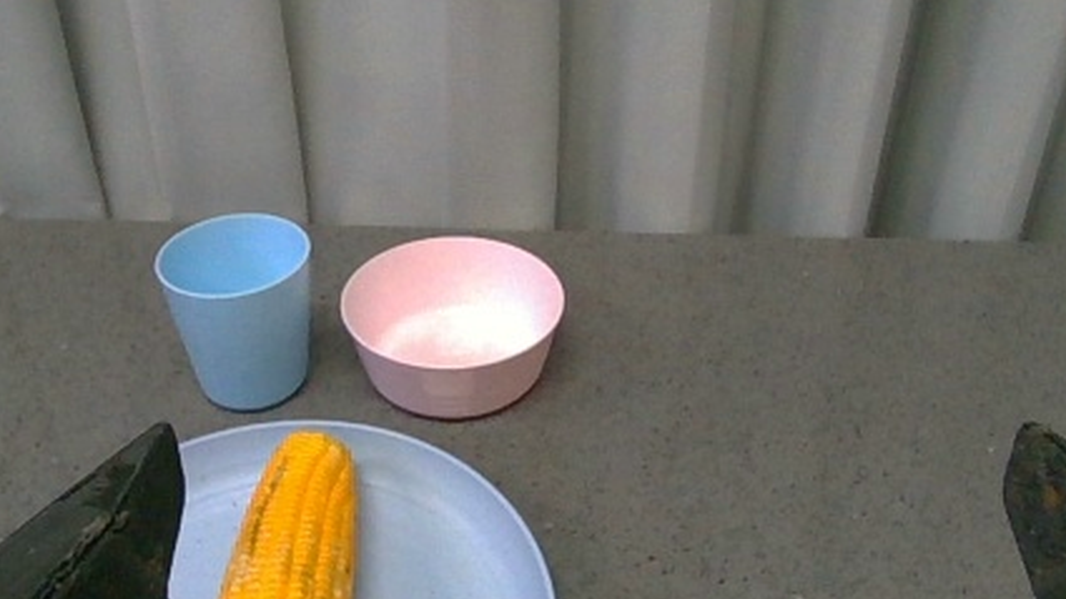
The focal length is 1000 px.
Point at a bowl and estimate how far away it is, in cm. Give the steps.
Location: (450, 319)
Endpoints: (347, 327), (555, 327)
Size in pixels = 555 - 347 = 208 px
Real size ~ 11.3 cm
Depth = focal length * real size / size in pixels = 1000 * 11.3 / 208 = 54.3 cm
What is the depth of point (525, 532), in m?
0.41
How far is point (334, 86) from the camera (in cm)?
65.1
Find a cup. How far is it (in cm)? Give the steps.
Location: (259, 294)
Endpoints: (233, 216), (233, 409)
Size in pixels = 409 - 216 = 193 px
Real size ~ 10.2 cm
Depth = focal length * real size / size in pixels = 1000 * 10.2 / 193 = 52.8 cm
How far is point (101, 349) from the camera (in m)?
0.57
